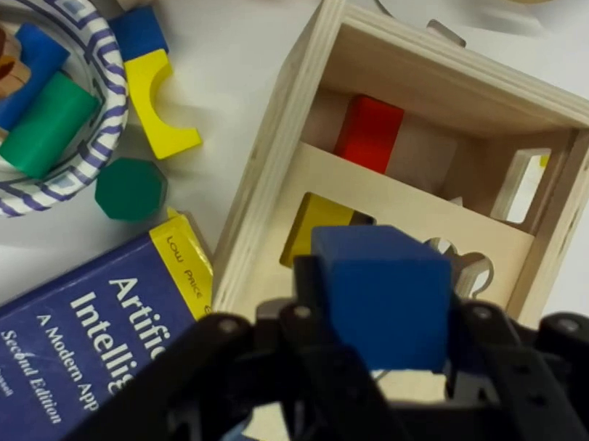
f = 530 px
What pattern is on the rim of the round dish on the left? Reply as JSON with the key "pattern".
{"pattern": "blue and white stripes"}
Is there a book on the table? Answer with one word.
Yes
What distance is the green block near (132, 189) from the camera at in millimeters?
302 millimeters.
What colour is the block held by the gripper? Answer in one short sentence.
The block in the gripper is blue.
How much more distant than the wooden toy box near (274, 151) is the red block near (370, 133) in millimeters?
103 millimeters.
